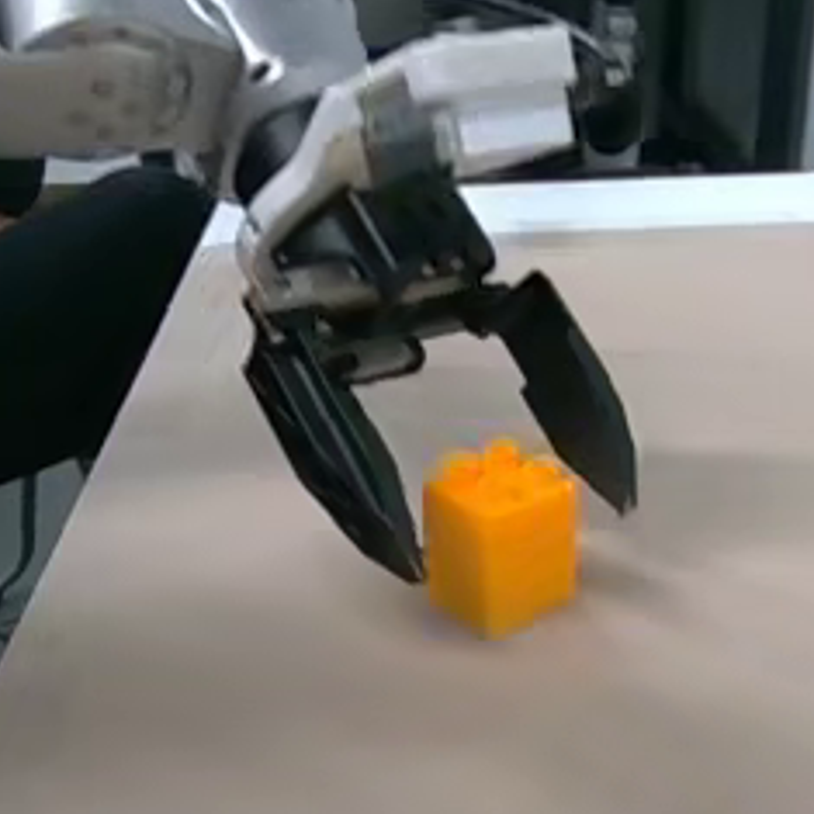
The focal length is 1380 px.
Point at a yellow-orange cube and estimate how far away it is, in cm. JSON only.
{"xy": [500, 517], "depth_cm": 34.2}
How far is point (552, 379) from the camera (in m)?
0.393
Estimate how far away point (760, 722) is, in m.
0.318
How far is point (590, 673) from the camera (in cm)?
34.1
